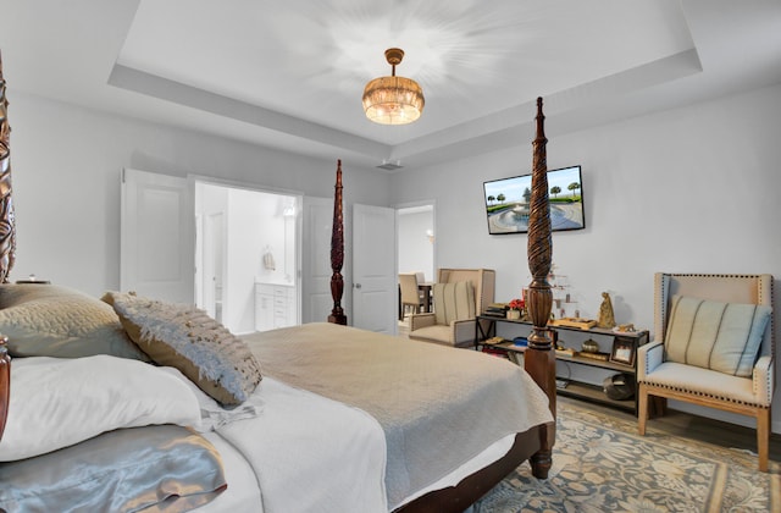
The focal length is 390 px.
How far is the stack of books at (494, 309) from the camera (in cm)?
425.2
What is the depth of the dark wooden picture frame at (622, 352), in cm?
330.7
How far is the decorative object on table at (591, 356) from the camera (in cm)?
347.3
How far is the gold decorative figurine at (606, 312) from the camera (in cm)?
354.1
